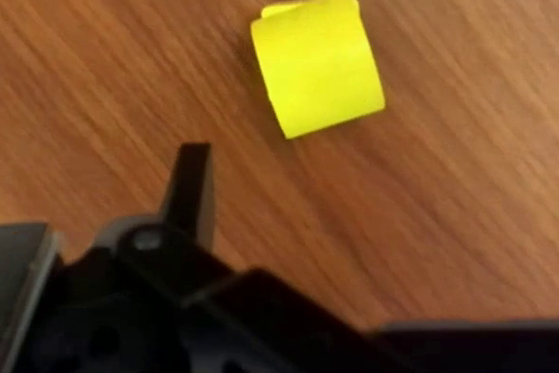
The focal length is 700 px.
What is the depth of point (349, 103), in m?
0.191
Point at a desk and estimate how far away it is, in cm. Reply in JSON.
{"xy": [88, 57], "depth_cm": 23.8}
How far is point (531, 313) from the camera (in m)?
0.245
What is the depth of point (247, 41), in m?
0.236
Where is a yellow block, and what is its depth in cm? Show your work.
Pixel: (318, 65)
Edges: (299, 1), (335, 125)
Size in pixels = √((335 − 299)² + (125 − 1)²) = 129 px
Real size ≈ 3.6 cm
Distance from the camera = focal length × real size / size in pixels = 700 × 3.6 / 129 = 19.5 cm
